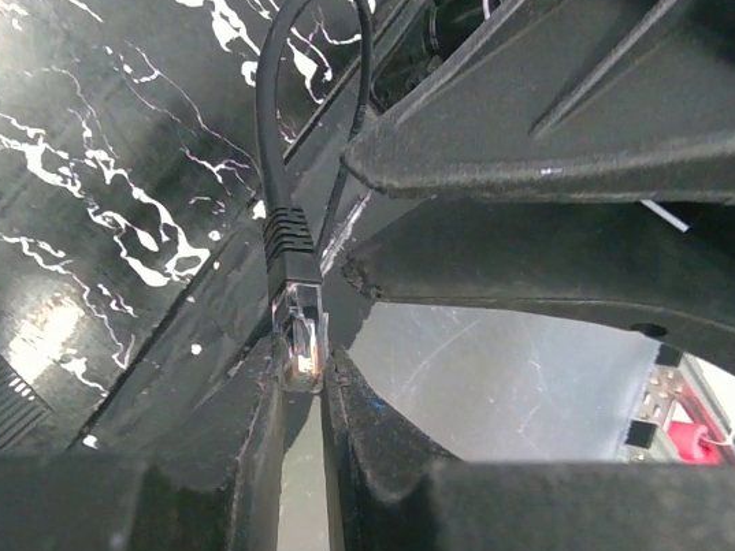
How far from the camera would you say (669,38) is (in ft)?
0.395

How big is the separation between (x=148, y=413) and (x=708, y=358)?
0.916ft

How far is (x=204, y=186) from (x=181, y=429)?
28.6cm

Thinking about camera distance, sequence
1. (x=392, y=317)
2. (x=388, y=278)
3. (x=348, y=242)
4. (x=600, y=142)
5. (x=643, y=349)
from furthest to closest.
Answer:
(x=643, y=349), (x=392, y=317), (x=348, y=242), (x=388, y=278), (x=600, y=142)

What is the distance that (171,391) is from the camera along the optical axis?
1.116ft

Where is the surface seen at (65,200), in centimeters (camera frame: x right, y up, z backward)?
(-16.0, 4.0, -29.8)

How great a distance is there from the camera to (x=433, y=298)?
0.151 m

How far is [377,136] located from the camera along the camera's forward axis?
0.115 m

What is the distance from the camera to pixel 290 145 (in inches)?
15.46

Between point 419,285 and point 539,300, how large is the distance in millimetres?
30

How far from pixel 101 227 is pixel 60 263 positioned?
2.9cm

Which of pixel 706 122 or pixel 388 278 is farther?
pixel 388 278

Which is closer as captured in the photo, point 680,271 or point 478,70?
point 478,70

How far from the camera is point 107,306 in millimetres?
313

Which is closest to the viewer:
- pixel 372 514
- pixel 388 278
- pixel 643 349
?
pixel 372 514

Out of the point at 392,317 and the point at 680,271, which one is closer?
the point at 680,271

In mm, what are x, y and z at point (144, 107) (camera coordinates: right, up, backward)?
(-127, 96, -326)

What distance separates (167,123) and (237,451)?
30.0 centimetres

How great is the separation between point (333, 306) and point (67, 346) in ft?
0.579

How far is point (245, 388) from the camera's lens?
0.104 metres

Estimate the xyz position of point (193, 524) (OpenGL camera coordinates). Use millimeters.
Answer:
(-14, -19, -45)

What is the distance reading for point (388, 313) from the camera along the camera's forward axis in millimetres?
447

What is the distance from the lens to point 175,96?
33.9cm
